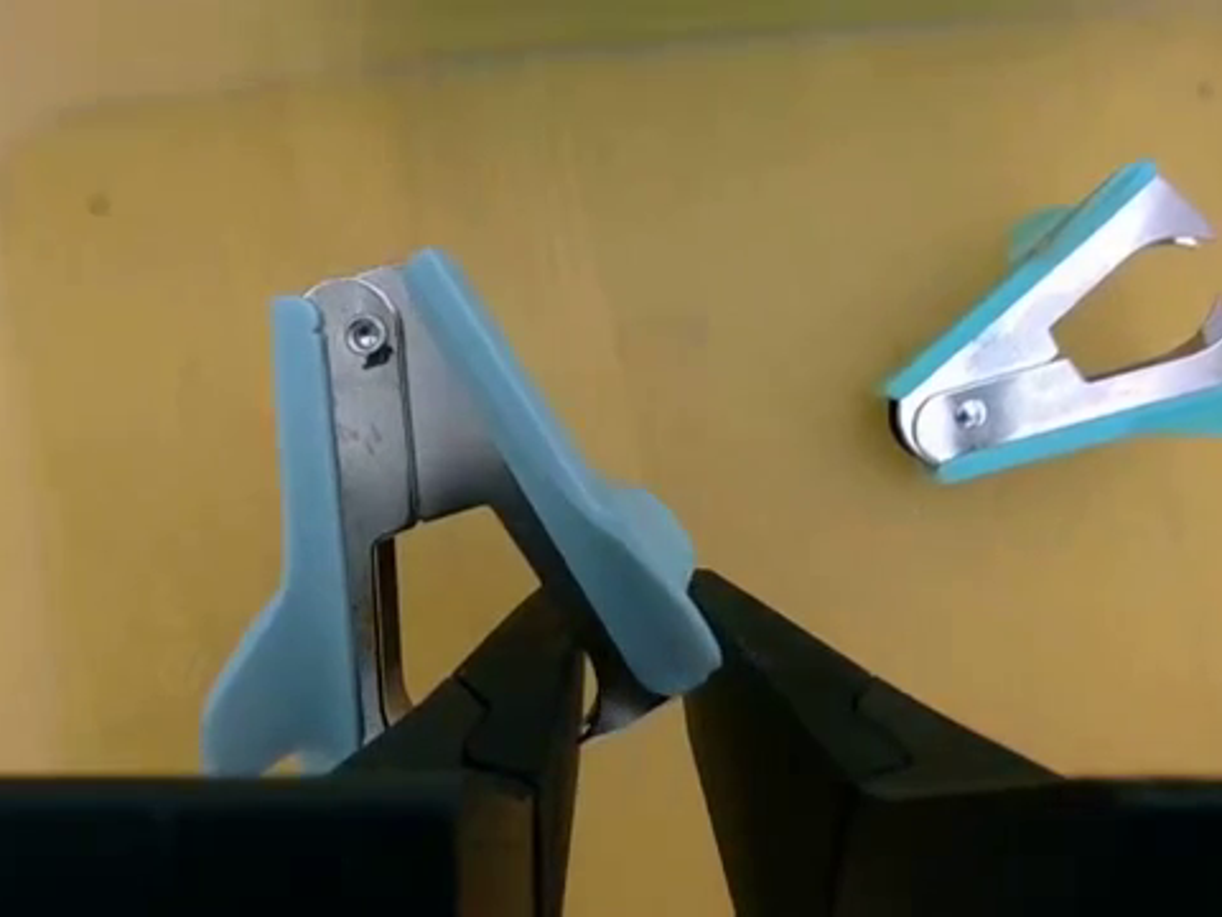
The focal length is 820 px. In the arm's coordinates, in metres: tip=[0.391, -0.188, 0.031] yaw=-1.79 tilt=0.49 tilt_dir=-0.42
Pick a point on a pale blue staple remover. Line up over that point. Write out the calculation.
Pale blue staple remover: pixel (418, 485)
Where the gripper would land: (621, 598)
Gap right in the image ≈ -0.026 m
Gap up in the image ≈ 0.013 m
Image right, in the arm's axes = (cos(yaw), sin(yaw)) = (cos(-1.79), sin(-1.79)) = (-0.217, -0.976)
Image up, in the arm's axes = (-sin(yaw), cos(yaw)) = (0.976, -0.217)
Move = gap right × image right + gap up × image up = -0.026 × (-0.217, -0.976) + 0.013 × (0.976, -0.217) = (0.018, 0.023) m
Goal = tip + move = (0.391, -0.188) + (0.018, 0.023) = (0.409, -0.165) m
Distance to move = √(0.018² + 0.023²) = 0.029 m
Lined up before moving (within 0.02 m)? 0.029 ≥ 0.02, so no
